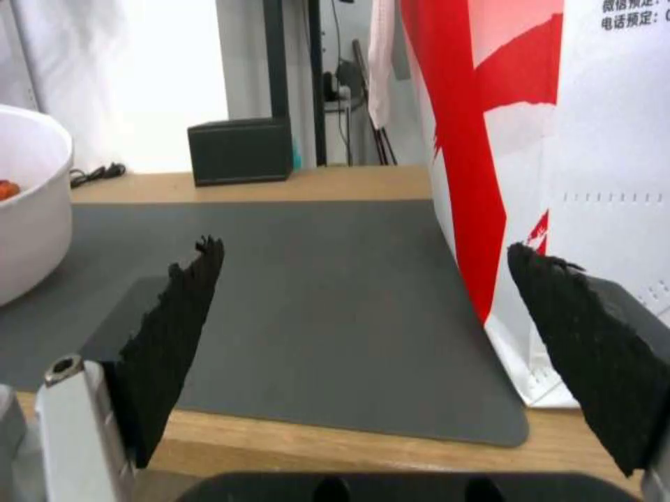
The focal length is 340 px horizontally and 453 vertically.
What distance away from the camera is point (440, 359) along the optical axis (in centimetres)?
25.6

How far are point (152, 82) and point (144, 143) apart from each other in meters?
0.124

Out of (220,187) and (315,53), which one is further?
(315,53)

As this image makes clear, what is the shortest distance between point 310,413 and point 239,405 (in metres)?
0.050

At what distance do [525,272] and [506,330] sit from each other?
13.1cm

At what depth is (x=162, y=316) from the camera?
8.8cm

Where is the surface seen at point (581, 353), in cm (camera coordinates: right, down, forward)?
(6.6, 2.1, 9.1)

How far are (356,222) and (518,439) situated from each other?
0.328 metres

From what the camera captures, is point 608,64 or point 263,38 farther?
point 263,38

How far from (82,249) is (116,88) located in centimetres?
55.6

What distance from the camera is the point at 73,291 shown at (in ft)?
1.244

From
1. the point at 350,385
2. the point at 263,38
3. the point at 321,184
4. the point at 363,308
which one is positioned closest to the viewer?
the point at 350,385

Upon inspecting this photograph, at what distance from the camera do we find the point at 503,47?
188 millimetres

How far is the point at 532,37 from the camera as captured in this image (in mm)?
176

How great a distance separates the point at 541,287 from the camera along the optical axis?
0.104 metres

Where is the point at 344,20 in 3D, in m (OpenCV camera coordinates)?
(0.064, -1.313, 2.571)

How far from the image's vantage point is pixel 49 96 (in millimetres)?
916

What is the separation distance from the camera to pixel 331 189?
2.134ft

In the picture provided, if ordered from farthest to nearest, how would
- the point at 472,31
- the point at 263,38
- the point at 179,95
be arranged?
the point at 263,38 → the point at 179,95 → the point at 472,31

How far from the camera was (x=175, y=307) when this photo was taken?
9.5 centimetres

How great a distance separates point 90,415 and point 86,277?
42.7 centimetres

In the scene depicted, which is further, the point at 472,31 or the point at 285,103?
the point at 285,103

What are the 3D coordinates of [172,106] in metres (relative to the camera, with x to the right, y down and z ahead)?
(-0.420, -0.279, 0.869)
